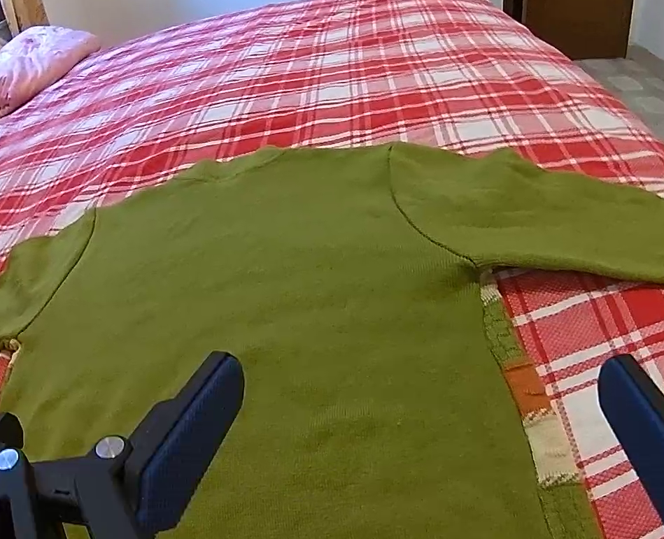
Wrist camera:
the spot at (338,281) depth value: 12 inches
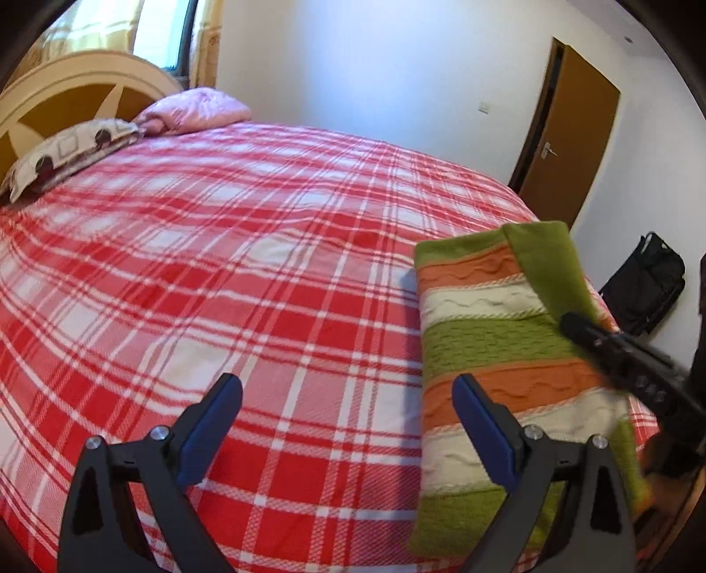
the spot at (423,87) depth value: 58 inches
